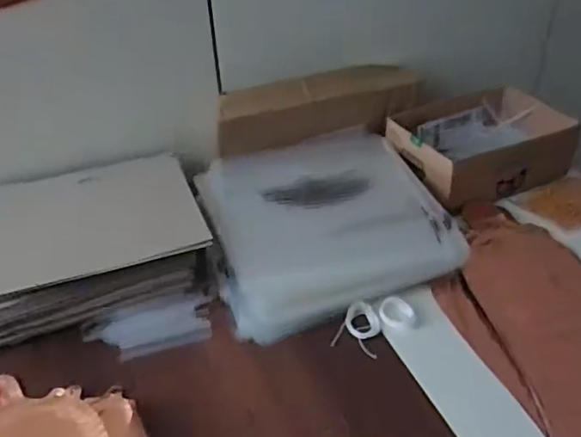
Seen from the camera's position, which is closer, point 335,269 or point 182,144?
point 335,269

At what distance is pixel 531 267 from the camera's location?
537 millimetres

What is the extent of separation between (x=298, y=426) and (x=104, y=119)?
402 mm

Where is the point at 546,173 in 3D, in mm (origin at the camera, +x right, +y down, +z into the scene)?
(287, -51, 637)

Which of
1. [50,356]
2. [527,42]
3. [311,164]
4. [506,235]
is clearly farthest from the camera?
[527,42]

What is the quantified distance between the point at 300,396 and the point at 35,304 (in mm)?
245

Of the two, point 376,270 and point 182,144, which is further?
point 182,144

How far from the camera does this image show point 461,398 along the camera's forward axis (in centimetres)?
44.5

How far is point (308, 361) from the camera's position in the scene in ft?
1.576

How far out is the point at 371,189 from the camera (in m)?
0.602

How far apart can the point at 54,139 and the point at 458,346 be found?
1.546 feet

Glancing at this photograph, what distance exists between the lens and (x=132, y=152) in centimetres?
66.1

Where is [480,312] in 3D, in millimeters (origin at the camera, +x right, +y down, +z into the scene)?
(171, 85, 511)

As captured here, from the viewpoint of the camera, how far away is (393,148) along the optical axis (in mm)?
658

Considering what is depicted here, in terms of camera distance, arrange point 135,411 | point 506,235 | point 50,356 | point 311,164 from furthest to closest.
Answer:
point 311,164
point 506,235
point 50,356
point 135,411

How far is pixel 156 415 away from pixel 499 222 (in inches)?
15.27

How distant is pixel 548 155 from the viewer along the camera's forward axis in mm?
631

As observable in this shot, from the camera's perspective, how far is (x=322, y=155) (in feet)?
2.144

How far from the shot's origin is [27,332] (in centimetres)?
49.6

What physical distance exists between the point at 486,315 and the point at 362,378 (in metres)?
0.132

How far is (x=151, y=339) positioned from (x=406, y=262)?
0.799ft

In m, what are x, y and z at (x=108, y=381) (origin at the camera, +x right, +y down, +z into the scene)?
(-0.150, 0.134, 0.468)

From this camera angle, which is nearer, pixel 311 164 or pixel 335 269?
pixel 335 269
